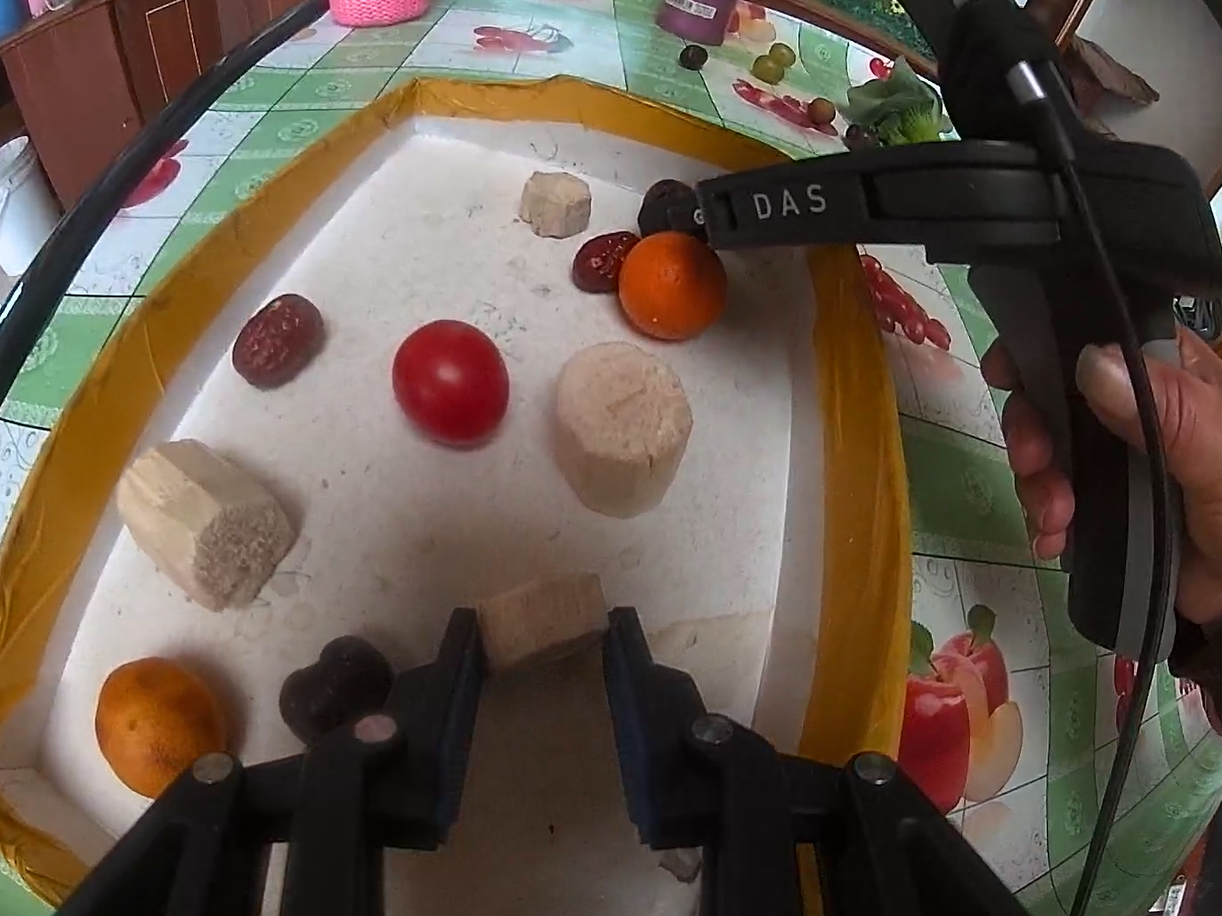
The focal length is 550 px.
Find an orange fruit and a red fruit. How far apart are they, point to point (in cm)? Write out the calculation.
Orange fruit: pixel (674, 278), depth ≈ 15.1 cm
Red fruit: pixel (451, 378), depth ≈ 13.0 cm
Difference across the image ≈ 7.1 cm
Depth difference = 15.1 − 13.0 = 2.1 cm
Total distance = √(difference across the image² + depth difference²) = √(7.1² + 2.1²) = 7.4 cm
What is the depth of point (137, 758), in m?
0.079
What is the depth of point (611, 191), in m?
0.206
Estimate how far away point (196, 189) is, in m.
0.183
